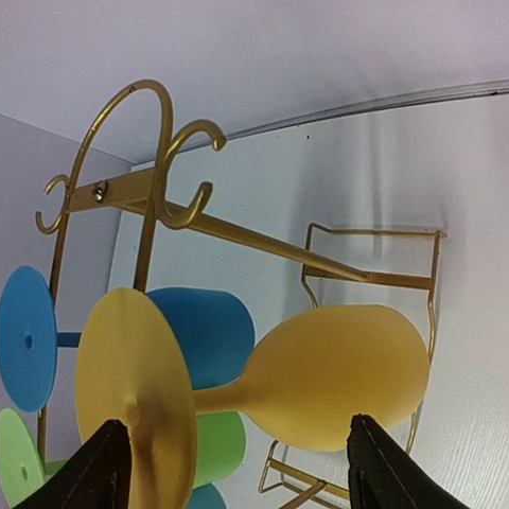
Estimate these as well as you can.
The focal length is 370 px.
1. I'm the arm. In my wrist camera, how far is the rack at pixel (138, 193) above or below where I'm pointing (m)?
up 0.053
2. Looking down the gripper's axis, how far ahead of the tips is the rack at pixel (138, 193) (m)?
0.060
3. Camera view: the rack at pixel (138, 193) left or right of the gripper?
left
